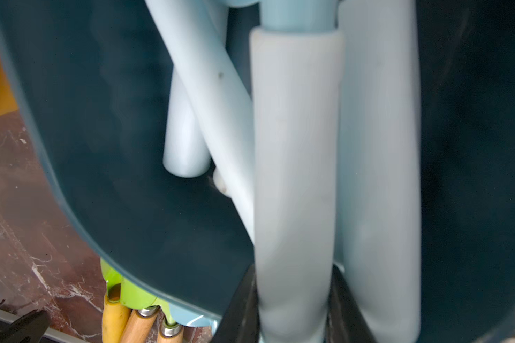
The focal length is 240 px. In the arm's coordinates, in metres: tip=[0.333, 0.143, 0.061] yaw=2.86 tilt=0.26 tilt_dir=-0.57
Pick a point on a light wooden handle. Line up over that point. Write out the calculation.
Light wooden handle: at (139, 325)
Where the gripper would land: (315, 195)
Error right in the image ≈ -0.158 m
Error up in the image ≈ -0.155 m
Image right, in the arm's axes = (cos(yaw), sin(yaw)) = (cos(2.86), sin(2.86)) = (-0.961, 0.278)
Image up, in the arm's axes = (-sin(yaw), cos(yaw)) = (-0.278, -0.961)
Move = error right * image right + error up * image up = -0.158 * (-0.961, 0.278) + (-0.155) * (-0.278, -0.961) = (0.195, 0.105) m
New position = tip + move = (0.333, 0.143) + (0.195, 0.105) = (0.528, 0.248) m
Distance to move = sqrt(0.195^2 + 0.105^2) = 0.221 m
Lined up before moving (within 0.02 m)? 0.221 >= 0.02, so no
